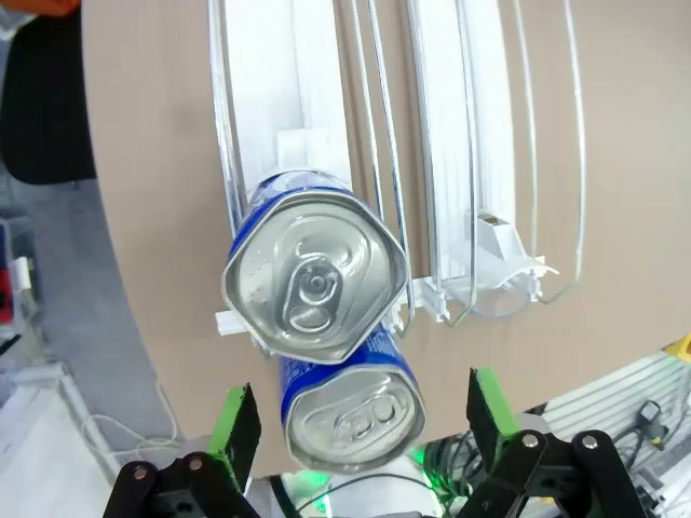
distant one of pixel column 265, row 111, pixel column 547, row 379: Pixel column 547, row 379.
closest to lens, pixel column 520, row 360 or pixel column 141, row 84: Pixel column 141, row 84.
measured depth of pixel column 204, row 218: 9.2 inches.
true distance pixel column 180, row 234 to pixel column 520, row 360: 11.5 inches.
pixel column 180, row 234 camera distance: 9.2 inches.
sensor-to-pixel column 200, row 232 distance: 9.3 inches.
